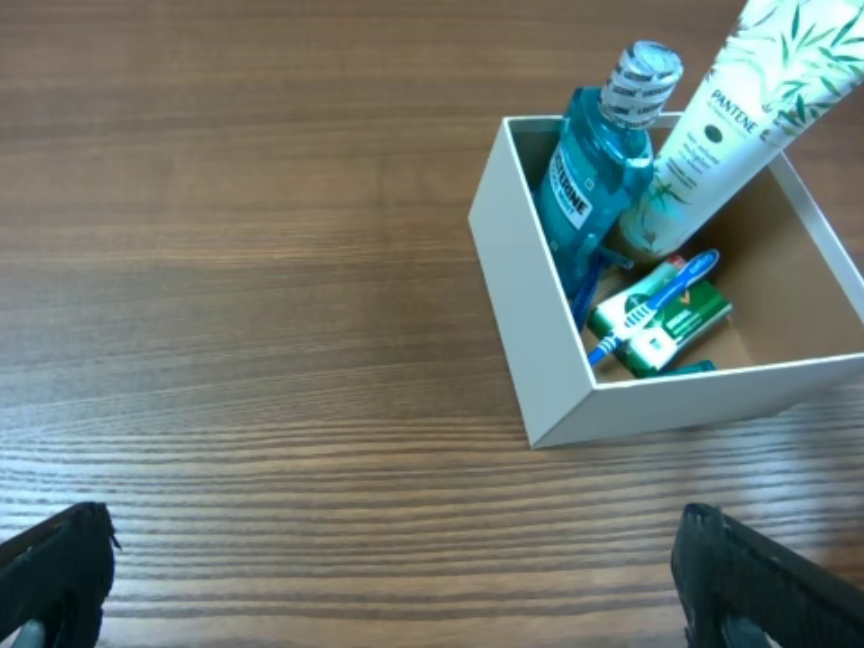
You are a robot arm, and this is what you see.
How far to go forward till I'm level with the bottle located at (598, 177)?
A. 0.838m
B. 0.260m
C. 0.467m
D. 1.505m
B

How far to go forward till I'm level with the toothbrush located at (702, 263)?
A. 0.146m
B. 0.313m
B

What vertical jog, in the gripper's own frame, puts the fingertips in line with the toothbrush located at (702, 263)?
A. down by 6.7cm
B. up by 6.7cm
A

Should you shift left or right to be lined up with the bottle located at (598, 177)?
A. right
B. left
A

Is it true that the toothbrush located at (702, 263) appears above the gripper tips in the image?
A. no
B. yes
B

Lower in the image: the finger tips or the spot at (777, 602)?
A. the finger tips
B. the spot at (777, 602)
B

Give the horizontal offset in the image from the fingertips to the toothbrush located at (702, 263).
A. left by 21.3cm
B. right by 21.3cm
B

